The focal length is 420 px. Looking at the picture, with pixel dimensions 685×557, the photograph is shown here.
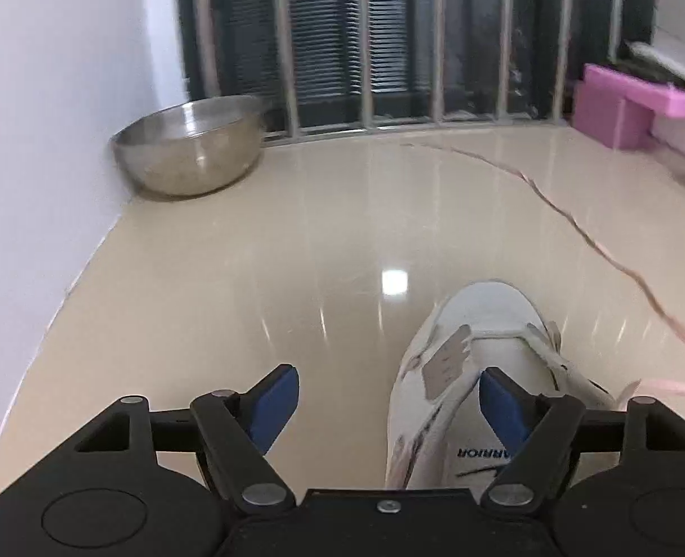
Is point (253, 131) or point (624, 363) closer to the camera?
point (624, 363)

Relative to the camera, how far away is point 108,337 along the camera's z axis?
0.330 m

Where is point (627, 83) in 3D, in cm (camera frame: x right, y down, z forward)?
(47.9, -33.7, 53.2)

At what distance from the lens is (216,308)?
1.153ft

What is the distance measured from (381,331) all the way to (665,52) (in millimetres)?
797

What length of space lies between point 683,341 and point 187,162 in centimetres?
56.2

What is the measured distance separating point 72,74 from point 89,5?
114 millimetres

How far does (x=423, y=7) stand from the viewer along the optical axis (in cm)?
61.4

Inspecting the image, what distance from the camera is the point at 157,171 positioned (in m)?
0.483

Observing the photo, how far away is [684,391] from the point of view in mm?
213

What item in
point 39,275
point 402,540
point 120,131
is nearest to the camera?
point 402,540

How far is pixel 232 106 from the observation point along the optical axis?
0.604m

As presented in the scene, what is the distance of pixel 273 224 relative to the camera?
0.463 meters

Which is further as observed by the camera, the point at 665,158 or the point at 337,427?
the point at 665,158

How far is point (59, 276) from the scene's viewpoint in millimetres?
365

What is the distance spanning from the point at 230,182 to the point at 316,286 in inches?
11.45

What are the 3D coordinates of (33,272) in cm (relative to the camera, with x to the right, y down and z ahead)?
(-29.8, -0.4, 31.8)

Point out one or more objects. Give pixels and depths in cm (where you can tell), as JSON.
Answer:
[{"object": "white sneaker", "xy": [468, 368]}, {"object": "long pink lace", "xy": [592, 239]}, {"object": "steel bowl", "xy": [190, 149], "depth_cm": 47.6}, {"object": "metal window railing", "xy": [439, 13]}]
